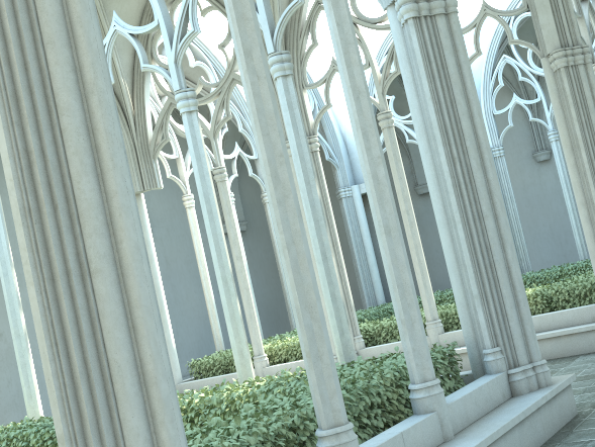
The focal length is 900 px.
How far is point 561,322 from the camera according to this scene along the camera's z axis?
1225cm

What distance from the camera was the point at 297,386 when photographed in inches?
312

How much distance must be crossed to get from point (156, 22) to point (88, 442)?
22.2 ft

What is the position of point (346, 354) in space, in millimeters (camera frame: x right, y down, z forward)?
(491, 1289, 8862)

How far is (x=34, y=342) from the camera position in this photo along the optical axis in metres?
19.6

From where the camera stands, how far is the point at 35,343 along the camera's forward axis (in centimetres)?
1958

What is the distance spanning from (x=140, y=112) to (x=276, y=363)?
509 centimetres

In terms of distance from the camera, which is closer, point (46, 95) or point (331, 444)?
point (46, 95)

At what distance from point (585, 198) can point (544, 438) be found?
5.43 metres

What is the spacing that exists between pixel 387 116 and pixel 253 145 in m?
7.10

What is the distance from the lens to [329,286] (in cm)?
891

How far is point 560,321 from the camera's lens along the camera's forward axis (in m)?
12.3

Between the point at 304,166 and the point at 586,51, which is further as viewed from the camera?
the point at 586,51

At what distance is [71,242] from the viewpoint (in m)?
4.04

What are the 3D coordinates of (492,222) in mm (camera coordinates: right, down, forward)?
(1735, -3, 7866)

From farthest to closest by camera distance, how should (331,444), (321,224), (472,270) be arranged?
1. (321,224)
2. (472,270)
3. (331,444)

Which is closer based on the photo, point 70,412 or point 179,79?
point 70,412

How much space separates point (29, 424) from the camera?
10.8 metres

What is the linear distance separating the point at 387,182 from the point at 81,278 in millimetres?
3140

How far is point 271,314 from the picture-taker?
26420mm

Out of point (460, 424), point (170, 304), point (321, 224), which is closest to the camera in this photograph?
point (460, 424)

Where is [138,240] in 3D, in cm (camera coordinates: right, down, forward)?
(-71, 7, 411)

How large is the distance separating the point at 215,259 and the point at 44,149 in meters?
5.66
